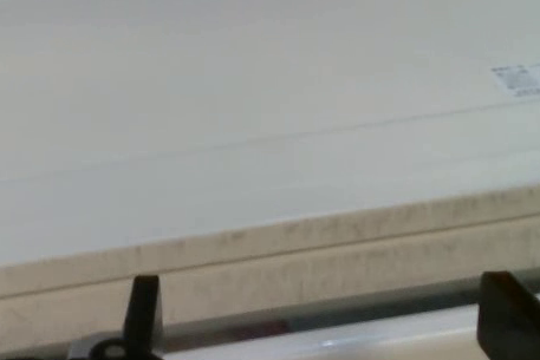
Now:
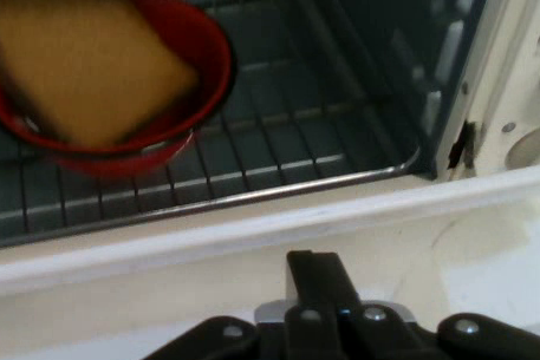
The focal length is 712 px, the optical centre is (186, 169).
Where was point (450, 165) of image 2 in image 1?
out of view
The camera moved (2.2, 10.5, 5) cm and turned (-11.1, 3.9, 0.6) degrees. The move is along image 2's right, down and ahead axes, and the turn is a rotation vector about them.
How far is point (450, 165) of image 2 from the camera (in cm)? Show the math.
In image 1: out of view, so can't triangulate
Depth ≈ 40.1 cm
